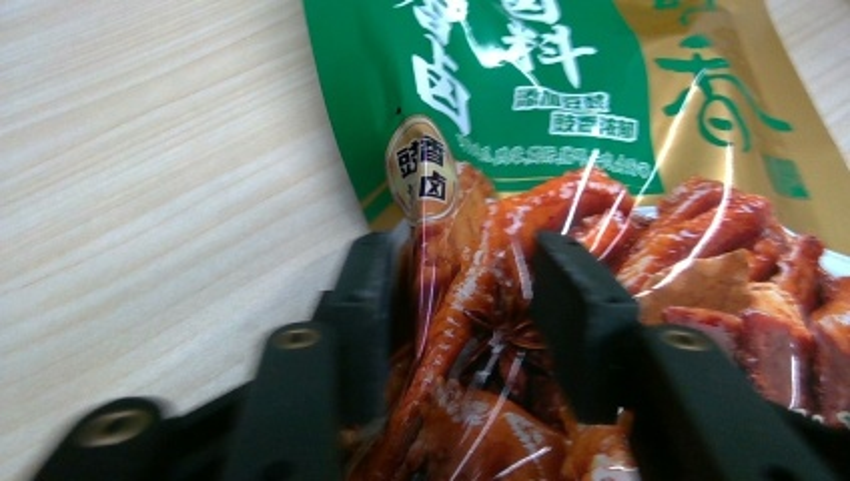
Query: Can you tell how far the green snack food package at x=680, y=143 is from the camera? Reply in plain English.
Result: I'd estimate 120 millimetres.
